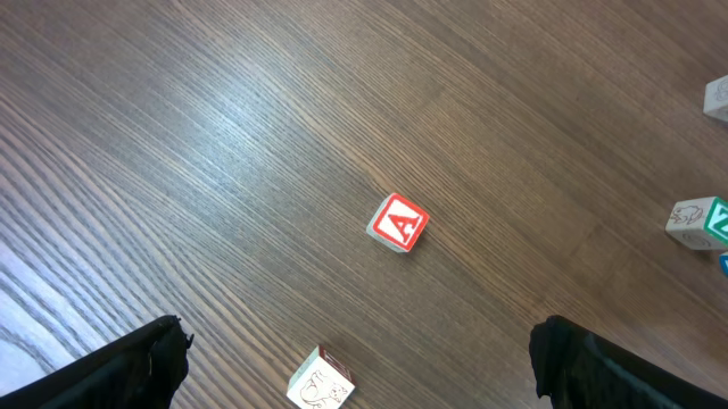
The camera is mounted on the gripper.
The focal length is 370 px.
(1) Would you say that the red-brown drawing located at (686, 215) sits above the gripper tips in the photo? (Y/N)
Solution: Y.
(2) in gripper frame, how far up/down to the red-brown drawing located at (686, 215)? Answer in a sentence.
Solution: The TCP, moving up or down in gripper coordinates to center on the red-brown drawing located at (686, 215), needs to go 0.061 m down.
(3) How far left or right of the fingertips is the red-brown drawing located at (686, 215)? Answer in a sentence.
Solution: Relative to the jaws, the side-to-side position of the red-brown drawing located at (686, 215) is 0.253 m to the right.
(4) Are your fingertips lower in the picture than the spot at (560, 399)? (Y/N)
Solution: N.
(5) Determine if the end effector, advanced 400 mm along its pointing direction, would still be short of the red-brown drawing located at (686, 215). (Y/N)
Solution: N
